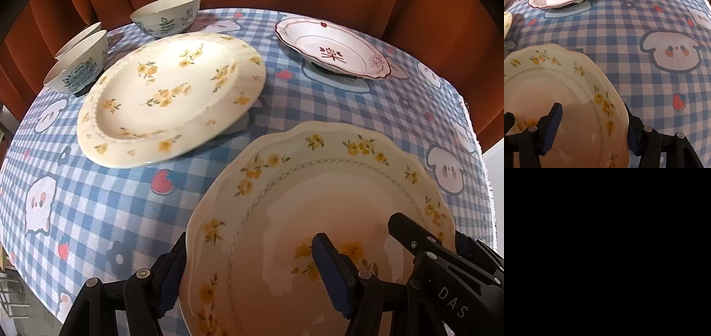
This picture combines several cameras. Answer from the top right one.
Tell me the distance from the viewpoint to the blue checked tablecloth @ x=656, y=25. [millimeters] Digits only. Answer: 177
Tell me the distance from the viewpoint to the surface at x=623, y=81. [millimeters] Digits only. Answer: 145
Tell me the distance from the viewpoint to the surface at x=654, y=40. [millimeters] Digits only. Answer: 165
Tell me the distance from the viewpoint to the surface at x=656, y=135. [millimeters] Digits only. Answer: 73
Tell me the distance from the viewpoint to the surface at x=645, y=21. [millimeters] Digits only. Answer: 178
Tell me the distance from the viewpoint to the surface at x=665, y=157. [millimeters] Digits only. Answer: 114
